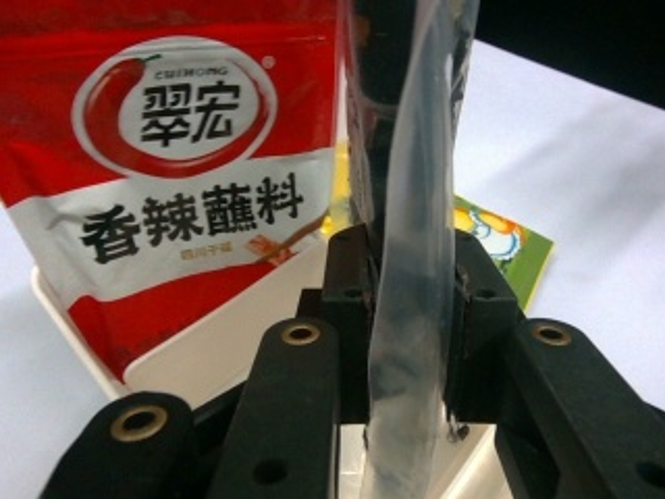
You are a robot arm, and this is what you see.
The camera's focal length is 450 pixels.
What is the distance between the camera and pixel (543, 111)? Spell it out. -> Fifty-two centimetres
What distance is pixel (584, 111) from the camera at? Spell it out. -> Fifty-two centimetres
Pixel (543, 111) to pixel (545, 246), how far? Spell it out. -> Twenty-six centimetres
